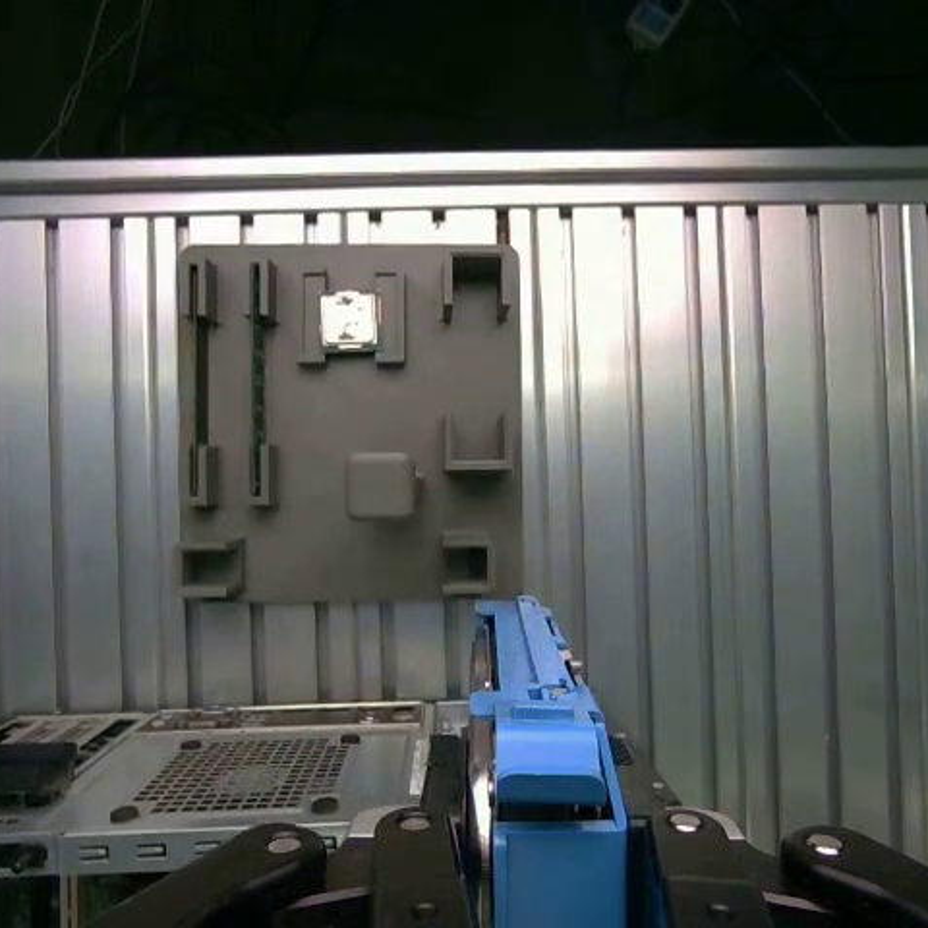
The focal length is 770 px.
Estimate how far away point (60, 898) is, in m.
0.433
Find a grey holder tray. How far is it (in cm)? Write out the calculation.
Position in the image: (350, 372)
Edges: (349, 246), (349, 598)
Span in pixels = 598 - 246 = 352 px
Real span ≈ 21.3 cm
Depth = focal length * real span / span in pixels = 770 * 21.3 / 352 = 46.6 cm
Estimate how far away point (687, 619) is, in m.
0.475
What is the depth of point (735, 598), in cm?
47.7
